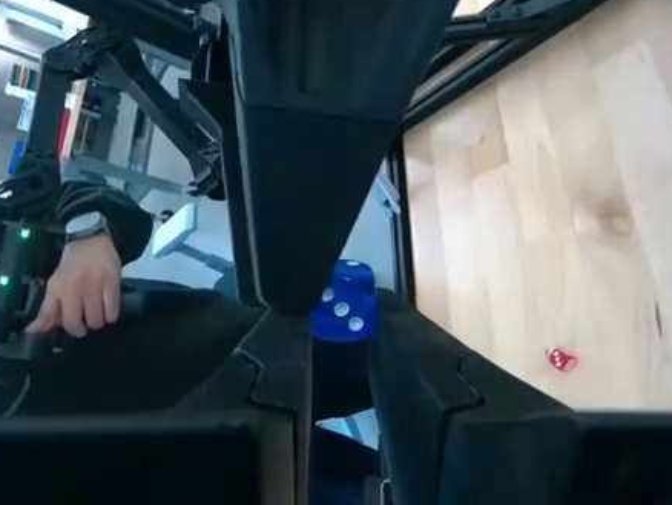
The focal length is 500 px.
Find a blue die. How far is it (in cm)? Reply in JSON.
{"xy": [344, 313], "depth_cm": 9.6}
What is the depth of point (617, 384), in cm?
36.6
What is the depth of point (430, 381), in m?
0.07
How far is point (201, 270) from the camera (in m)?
1.75
